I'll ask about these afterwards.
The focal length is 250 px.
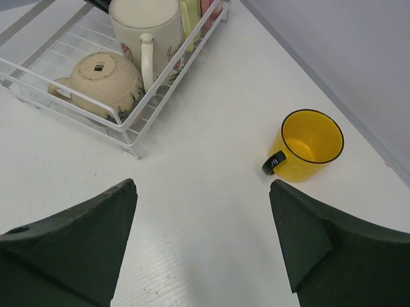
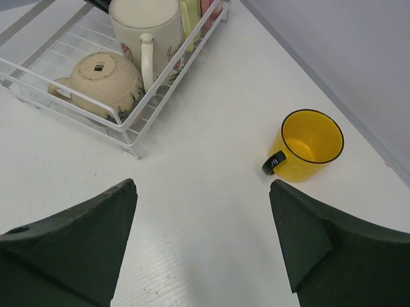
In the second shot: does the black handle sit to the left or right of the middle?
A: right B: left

A

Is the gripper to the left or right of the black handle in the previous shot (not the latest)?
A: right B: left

B

